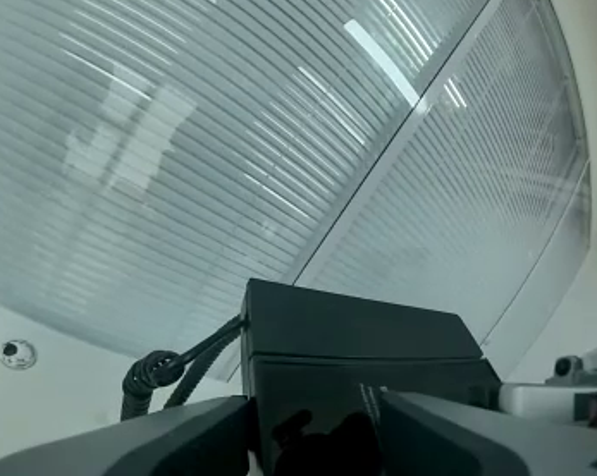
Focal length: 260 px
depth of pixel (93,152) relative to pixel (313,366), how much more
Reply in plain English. The depth gap between pixel (313,366) and the farther pixel (93,152) is 263 mm.
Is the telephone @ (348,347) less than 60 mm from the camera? no
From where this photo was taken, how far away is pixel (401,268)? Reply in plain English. Seen from the camera, pixel (401,268) lies at a depth of 670 mm.
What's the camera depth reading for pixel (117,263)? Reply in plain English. Pixel (117,263) has a depth from the camera of 425 mm.
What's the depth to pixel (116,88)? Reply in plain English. The depth of pixel (116,88) is 343 mm.
